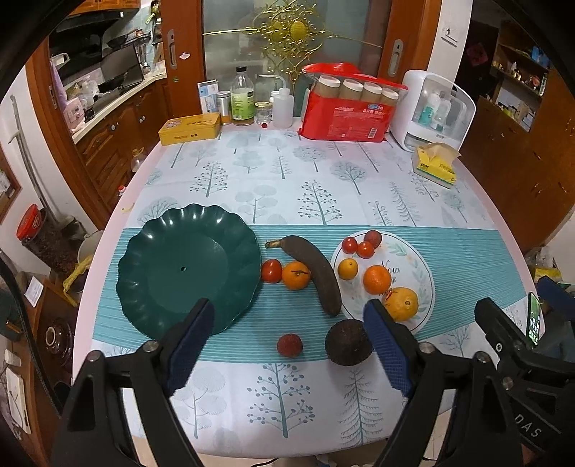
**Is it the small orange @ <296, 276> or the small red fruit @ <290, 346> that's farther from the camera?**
small orange

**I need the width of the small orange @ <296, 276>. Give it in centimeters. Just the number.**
3.9

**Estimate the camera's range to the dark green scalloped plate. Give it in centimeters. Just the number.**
33.0

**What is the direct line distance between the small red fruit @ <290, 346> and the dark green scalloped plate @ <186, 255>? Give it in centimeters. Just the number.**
21.3

